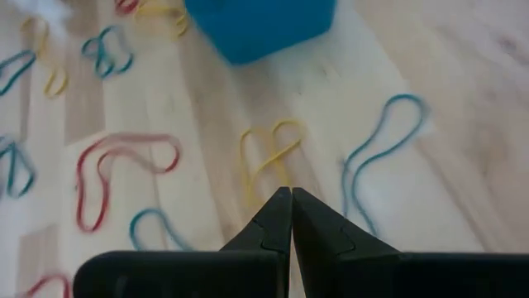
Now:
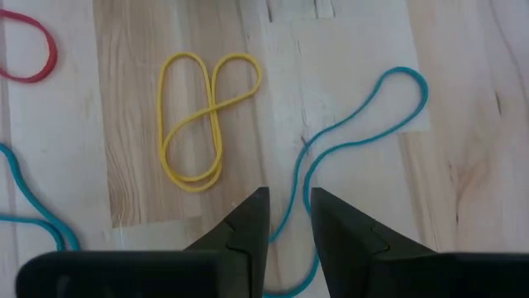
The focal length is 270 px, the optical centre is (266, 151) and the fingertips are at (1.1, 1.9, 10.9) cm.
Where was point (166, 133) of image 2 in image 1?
[249, 180]
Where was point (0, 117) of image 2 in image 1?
[154, 195]
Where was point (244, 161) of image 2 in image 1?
[303, 186]
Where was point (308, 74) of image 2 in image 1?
[333, 118]
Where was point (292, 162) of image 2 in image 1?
[338, 179]
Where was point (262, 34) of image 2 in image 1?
[296, 103]
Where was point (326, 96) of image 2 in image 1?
[349, 129]
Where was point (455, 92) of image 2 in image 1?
[449, 99]
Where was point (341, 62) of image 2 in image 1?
[353, 104]
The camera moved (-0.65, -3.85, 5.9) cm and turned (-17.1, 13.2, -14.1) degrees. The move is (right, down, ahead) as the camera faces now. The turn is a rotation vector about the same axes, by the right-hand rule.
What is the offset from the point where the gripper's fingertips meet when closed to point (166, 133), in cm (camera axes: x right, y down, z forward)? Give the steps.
Same point in image 1: (249, 180)
Lens distortion: small
With the camera's turn undone = (249, 180) rotated by (17.1, -13.2, 14.1) degrees = (187, 85)
Parallax in y = 85 - 133 = -48 px
Pixels from centre = 85 - 151 = -66 px
Depth = (focal length × move down - pixels from centre × move ahead) / parallax = (270 × (-3.85) - (-66) × 5.9) / (-48) = (-1039.5 - (-389.4)) / (-48) = -650.1 / (-48) = 13.5 cm
Right of the camera = (x - centre x) × depth / focal length = (166 - 266) × 13.5 / 270 = -5.0 cm
Down from the camera = (y - centre y) × depth / focal length = (133 - 151) × 13.5 / 270 = -0.9 cm
From the fingertips = (right, down, depth) - fingertips = (-5.0, -0.9, 13.5) - (1.1, 1.9, 10.9) = (-6.1, -2.8, 2.6) cm
If I closed now, would that point be between the fingertips? no
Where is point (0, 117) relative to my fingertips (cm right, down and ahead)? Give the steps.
Same point in image 1: (154, 195)
Lens distortion: small
With the camera's turn undone = (154, 195) rotated by (17.1, -13.2, 14.1) degrees = (72, 73)
Parallax in x = 72 - 0 = 72 px
Pixels from centre = 72 - 266 = -194 px
Depth = (focal length × move right - pixels from centre × move ahead) / parallax = (270 × (-0.65) - (-194) × 5.9) / 72 = (-175.5 - (-1144.6)) / 72 = 969.1 / 72 = 13.5 cm
Right of the camera = (x - centre x) × depth / focal length = (0 - 266) × 13.5 / 270 = -13.3 cm
Down from the camera = (y - centre y) × depth / focal length = (117 - 151) × 13.5 / 270 = -1.7 cm
From the fingertips = (right, down, depth) - fingertips = (-13.3, -1.7, 13.5) - (1.1, 1.9, 10.9) = (-14.4, -3.6, 2.6) cm
If I closed now, would that point be between the fingertips? no
